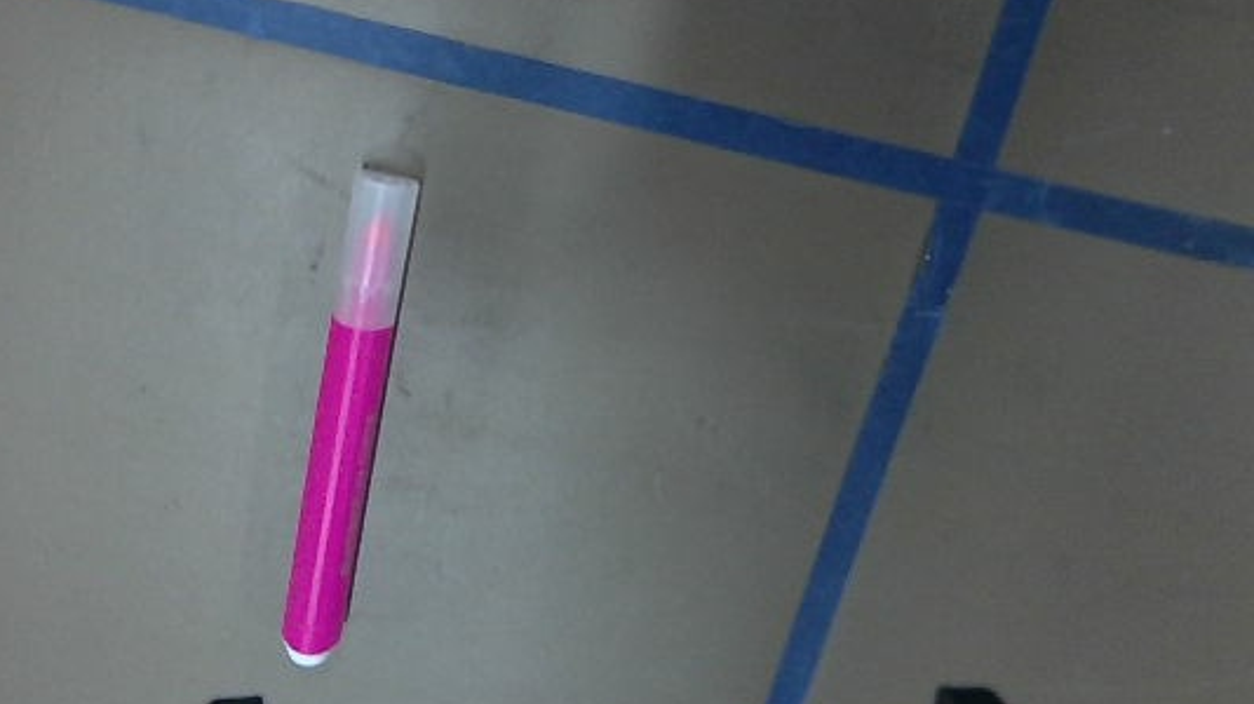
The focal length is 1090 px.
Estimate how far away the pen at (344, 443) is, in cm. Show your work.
True span ≈ 13.4 cm
Endpoints: (308, 666), (390, 168)
Span in pixels = √((390 − 308)² + (666 − 168)²) = 505 px
Depth = focal length × true span / span in pixels = 1090 × 13.4 / 505 = 28.9 cm
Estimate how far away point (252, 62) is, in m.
0.254
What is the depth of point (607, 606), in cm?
29.4
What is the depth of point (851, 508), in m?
0.281
